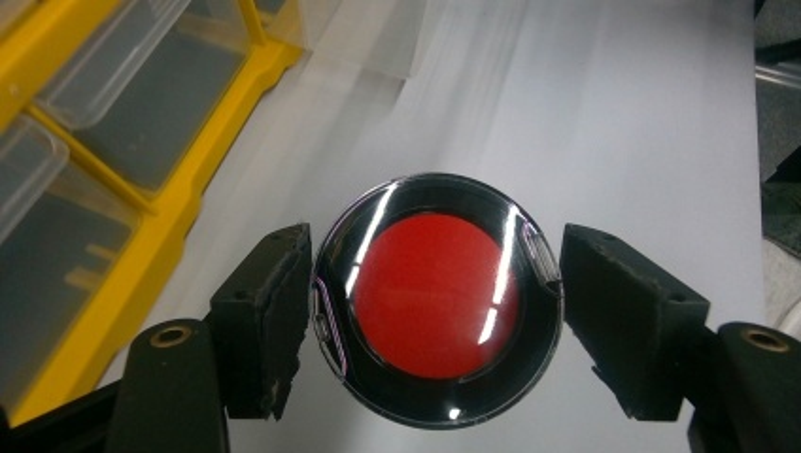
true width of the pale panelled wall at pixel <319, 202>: not in the image
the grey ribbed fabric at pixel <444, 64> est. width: not in frame
